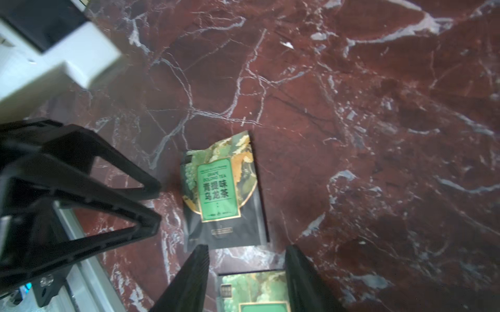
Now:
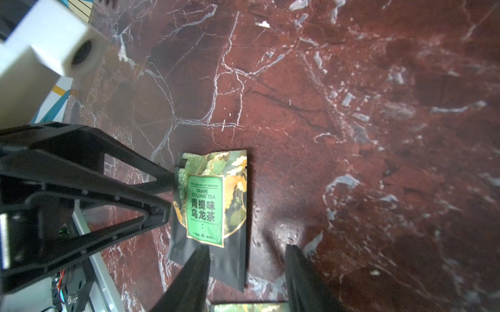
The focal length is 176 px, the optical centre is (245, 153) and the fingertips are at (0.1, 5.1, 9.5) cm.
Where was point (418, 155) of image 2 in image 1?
[397, 160]
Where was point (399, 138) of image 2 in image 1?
[385, 147]
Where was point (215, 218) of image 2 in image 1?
[229, 193]
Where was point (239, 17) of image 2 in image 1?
[266, 34]
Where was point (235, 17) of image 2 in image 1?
[261, 33]
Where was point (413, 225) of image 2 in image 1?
[390, 208]
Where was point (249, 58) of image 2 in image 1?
[272, 69]
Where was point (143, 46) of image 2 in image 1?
[161, 37]
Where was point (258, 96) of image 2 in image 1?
[278, 101]
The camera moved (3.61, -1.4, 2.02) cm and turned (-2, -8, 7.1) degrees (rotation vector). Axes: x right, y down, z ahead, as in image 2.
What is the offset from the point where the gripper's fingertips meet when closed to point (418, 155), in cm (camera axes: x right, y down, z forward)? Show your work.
Match in image 1: (397, 160)
Lens distortion: small
Corrected for the turn = (397, 160) rotated by (2, 8, -7.1) degrees = (446, 131)
Disparity in x = 446 - 418 = 28 px
Pixels from centre = 446 - 245 = 201 px
Depth = (focal length * move right - pixels from centre * move ahead) / disparity = (176 * 3.61 - 201 * 2.02) / 28 = (635.36 - 406.02) / 28 = 229.34 / 28 = 8.2 cm
Right of the camera = (x - centre x) * depth / focal length = (418 - 245) * 8.2 / 176 = 8.1 cm
Down from the camera = (y - centre y) * depth / focal length = (155 - 153) * 8.2 / 176 = 0.1 cm
Offset = (right, down, depth) - fingertips = (8.1, 0.1, 8.2) - (0.1, 5.1, 9.5) = (8.0, -5.0, -1.3) cm
Would the fingertips close on that exact spot? no
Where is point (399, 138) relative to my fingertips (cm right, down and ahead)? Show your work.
Match in image 1: (385, 147)
Lens distortion: small
Corrected for the turn = (385, 147) rotated by (2, 8, -7.1) degrees = (428, 118)
Disparity in x = 428 - 399 = 29 px
Pixels from centre = 428 - 245 = 183 px
Depth = (focal length * move right - pixels from centre * move ahead) / disparity = (176 * 3.61 - 183 * 2.02) / 29 = (635.36 - 369.66) / 29 = 265.7 / 29 = 9.2 cm
Right of the camera = (x - centre x) * depth / focal length = (399 - 245) * 9.2 / 176 = 8.0 cm
Down from the camera = (y - centre y) * depth / focal length = (138 - 153) * 9.2 / 176 = -0.8 cm
Offset = (right, down, depth) - fingertips = (8.0, -0.8, 9.2) - (0.1, 5.1, 9.5) = (7.9, -5.9, -0.3) cm
Would the fingertips close on that exact spot? no
